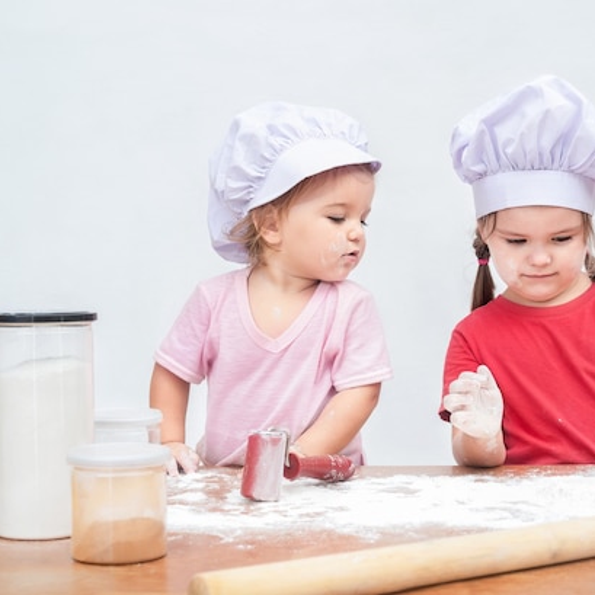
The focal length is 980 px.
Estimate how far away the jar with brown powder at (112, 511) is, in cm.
75.4
